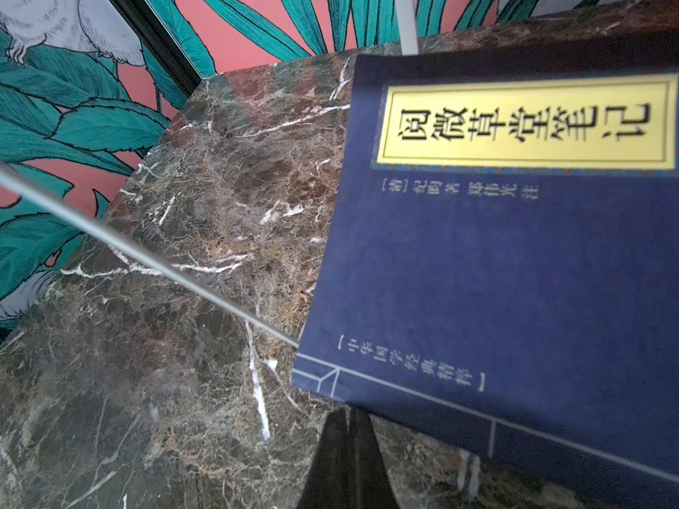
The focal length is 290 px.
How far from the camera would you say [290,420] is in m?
0.172

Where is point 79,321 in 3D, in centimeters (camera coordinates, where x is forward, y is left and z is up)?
(29.7, 26.9, -6.5)

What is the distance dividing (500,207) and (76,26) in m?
0.569

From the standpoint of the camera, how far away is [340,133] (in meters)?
0.288

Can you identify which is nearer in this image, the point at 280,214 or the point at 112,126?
the point at 280,214

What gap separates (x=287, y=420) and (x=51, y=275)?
1.447ft

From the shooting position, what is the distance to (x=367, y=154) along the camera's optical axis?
4.78 inches

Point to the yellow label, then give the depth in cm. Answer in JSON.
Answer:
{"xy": [528, 124], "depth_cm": 10.2}

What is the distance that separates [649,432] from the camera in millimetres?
70

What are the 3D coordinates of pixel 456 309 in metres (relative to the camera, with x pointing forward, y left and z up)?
(0.097, -0.040, -0.018)

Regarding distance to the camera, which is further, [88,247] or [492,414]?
[88,247]

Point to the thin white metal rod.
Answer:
[117, 238]

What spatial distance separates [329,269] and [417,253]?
0.116ft

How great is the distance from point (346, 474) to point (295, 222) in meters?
0.204

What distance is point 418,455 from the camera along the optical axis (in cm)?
14.1

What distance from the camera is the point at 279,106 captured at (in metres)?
0.357

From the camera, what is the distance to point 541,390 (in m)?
0.081

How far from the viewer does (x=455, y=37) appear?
0.294 m

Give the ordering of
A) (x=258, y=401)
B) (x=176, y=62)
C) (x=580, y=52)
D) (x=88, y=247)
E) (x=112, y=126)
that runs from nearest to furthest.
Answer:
(x=580, y=52)
(x=258, y=401)
(x=88, y=247)
(x=112, y=126)
(x=176, y=62)
